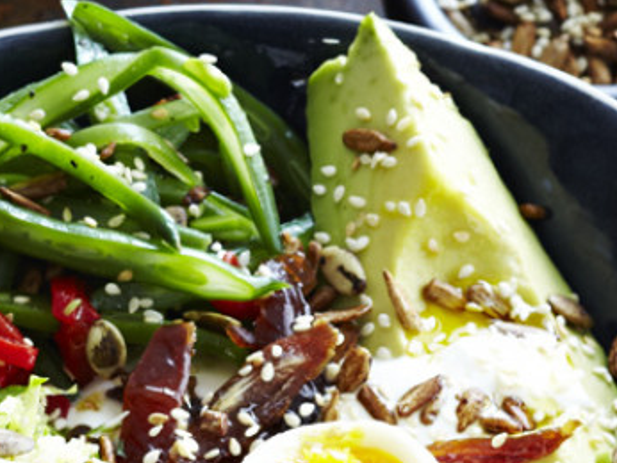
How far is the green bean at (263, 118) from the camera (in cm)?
104.1
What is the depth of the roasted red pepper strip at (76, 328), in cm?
100.8
